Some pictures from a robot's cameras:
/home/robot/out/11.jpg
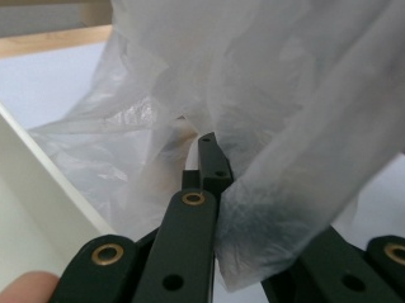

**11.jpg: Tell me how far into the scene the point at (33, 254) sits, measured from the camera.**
Somewhere near 0.17 meters.

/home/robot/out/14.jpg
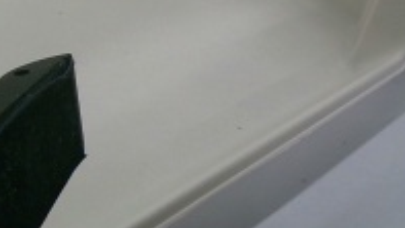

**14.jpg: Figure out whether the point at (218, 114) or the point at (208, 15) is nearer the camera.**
The point at (218, 114) is closer.

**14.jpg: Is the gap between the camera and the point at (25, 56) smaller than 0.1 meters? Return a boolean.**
false

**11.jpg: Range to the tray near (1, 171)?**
I'd say 0.19 meters.

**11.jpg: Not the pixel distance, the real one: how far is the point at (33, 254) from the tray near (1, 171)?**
Looks like 0.07 meters.

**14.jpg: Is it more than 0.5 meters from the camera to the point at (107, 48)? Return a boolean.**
false

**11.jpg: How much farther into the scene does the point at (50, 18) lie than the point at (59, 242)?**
That's about 1.80 meters.

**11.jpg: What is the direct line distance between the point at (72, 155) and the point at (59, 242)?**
Roughly 0.09 meters.

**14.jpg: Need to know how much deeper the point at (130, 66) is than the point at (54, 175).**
Looks like 0.12 meters.

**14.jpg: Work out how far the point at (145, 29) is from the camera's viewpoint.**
Maybe 0.23 meters.

